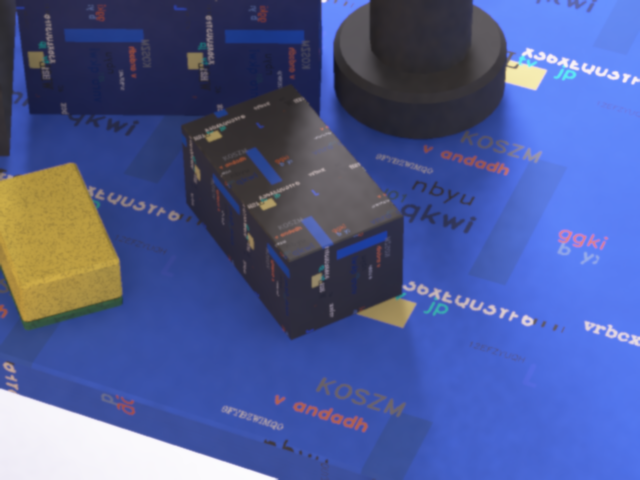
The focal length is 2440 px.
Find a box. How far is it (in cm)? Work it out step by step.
Pixel: (293, 211)
Edges: (219, 111), (369, 307)
Apparent span = sqrt((369 - 219)^2 + (307 - 111)^2) = 247 px
Actual span: about 13.8 cm
Depth = focal length * actual span / apparent span = 2440 * 13.8 / 247 = 136.3 cm
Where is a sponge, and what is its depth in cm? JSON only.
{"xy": [55, 248], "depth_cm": 130.8}
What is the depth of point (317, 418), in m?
1.266
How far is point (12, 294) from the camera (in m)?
1.325
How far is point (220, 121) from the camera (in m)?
1.341
